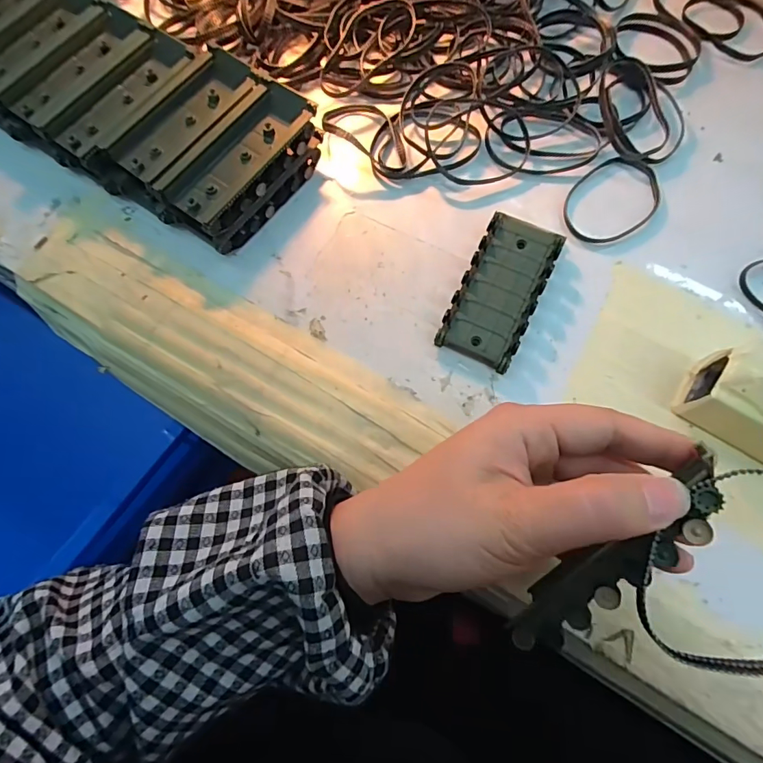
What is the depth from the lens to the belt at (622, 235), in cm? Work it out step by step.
Edge pixels: (563, 202), (660, 202)
True span across the view ~ 5.9 cm
Span in pixels = 660 - 563 = 97 px
Focal length ~ 460 px
Distance = focal length * true span / span in pixels = 460 * 5.9 / 97 = 28.0 cm
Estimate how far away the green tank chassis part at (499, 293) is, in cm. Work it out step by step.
Edge pixels: (528, 222), (468, 357)
True span across the view ~ 8.3 cm
Span in pixels = sqrt((528 - 468)**2 + (357 - 222)**2) = 148 px
Distance = focal length * true span / span in pixels = 460 * 8.3 / 148 = 25.8 cm
